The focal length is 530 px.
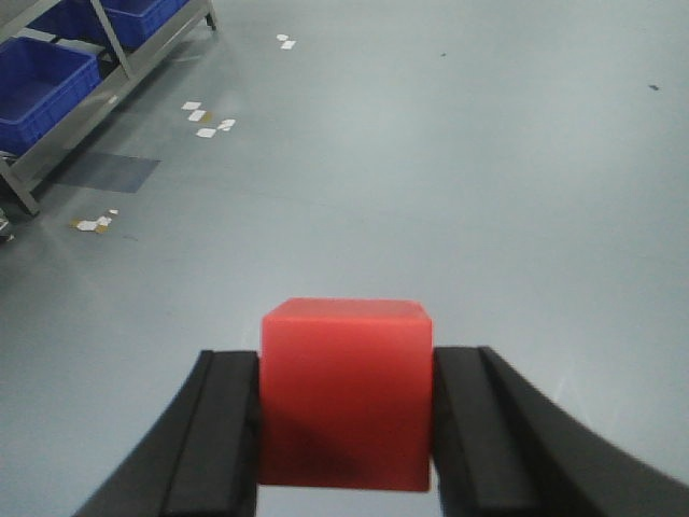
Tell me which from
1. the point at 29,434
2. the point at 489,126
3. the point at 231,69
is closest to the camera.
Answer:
the point at 29,434

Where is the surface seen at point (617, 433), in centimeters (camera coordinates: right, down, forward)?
(56.1, 40.2, 112.3)

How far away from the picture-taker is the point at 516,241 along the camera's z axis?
4.672ft

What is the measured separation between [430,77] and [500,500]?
2.001 m

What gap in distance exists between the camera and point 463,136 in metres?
1.729

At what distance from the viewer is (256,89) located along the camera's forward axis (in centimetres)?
207.7

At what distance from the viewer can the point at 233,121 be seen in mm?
1955

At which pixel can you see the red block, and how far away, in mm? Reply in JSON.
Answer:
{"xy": [345, 394], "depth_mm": 107}

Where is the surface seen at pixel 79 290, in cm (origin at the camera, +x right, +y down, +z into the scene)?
(-76.8, 14.6, 155.5)

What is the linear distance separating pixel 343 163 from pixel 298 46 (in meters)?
0.829

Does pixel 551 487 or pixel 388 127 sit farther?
pixel 388 127

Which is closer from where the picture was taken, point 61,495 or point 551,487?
point 551,487

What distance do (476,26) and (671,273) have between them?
1.313m

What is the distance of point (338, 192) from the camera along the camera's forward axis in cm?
163.3

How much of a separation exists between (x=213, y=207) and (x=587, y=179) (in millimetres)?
1088

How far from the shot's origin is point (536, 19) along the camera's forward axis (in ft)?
7.116

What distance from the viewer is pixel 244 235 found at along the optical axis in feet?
5.083

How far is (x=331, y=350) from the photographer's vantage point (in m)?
0.107
